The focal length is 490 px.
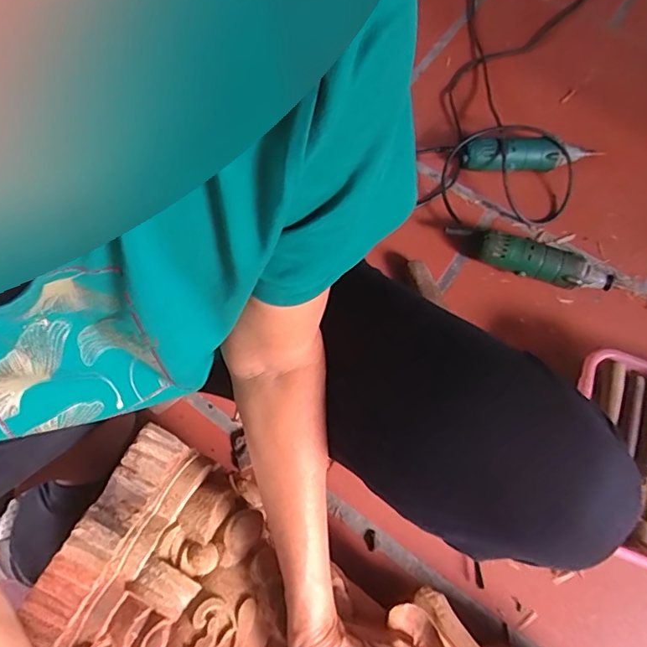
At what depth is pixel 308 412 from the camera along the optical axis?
0.374 meters

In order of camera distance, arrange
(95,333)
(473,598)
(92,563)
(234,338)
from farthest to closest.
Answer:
(473,598), (92,563), (234,338), (95,333)

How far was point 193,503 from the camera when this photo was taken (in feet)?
1.443

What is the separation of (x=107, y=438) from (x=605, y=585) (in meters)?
0.621

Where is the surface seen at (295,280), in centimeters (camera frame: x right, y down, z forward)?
(-1.6, -2.5, 27.9)

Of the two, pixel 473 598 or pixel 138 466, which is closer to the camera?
pixel 138 466

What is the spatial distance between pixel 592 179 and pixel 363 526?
72.0 centimetres

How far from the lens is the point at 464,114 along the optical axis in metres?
0.812

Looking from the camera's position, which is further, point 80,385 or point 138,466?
point 138,466

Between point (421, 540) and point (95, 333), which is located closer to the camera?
point (95, 333)

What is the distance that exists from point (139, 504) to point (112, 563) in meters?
0.048

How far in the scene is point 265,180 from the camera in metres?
0.203

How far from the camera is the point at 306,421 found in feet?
1.226

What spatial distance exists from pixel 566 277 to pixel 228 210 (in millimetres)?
624

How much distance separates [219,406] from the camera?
661 millimetres

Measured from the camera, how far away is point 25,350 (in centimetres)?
28.1

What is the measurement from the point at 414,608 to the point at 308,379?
0.261 m

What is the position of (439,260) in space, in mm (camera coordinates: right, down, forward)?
(173, -95, 726)

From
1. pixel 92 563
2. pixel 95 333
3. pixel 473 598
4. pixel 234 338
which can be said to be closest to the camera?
pixel 95 333

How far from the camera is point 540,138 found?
0.739m

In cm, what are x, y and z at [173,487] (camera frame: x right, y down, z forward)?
(-13.3, 14.5, 43.9)

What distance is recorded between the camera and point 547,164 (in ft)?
2.464

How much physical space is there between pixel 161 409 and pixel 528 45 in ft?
2.853
